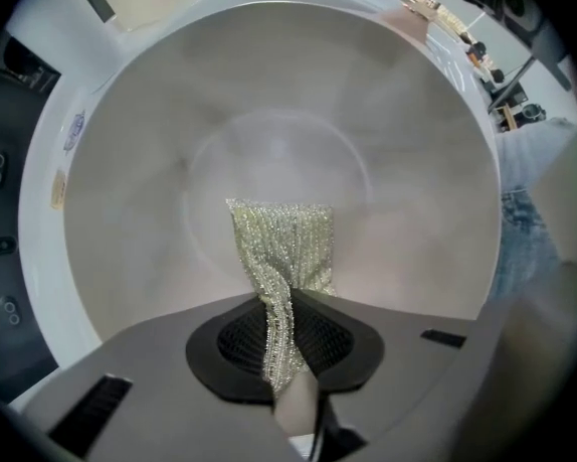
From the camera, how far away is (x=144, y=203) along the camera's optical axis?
10.5 cm

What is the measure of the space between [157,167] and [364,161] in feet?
0.687

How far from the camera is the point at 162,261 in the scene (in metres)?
0.124

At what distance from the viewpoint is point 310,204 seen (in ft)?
0.458

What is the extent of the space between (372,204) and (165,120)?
22.1cm

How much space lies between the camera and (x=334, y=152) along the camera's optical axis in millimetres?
142

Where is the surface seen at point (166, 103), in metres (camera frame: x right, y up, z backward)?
(-0.110, 0.114, -0.084)

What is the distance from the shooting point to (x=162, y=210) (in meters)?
0.121

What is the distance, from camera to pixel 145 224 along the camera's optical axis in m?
0.109

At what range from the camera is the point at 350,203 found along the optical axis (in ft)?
0.475

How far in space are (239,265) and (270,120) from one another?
0.151m

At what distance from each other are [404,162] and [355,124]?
68 mm

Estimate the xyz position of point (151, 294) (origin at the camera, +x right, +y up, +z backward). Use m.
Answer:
(-0.143, -0.070, -0.120)

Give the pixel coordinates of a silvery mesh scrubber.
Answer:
[283,243]

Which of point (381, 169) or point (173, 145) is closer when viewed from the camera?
point (173, 145)

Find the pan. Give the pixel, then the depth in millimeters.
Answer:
[283, 116], 133 millimeters

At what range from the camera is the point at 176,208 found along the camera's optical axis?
0.129 metres
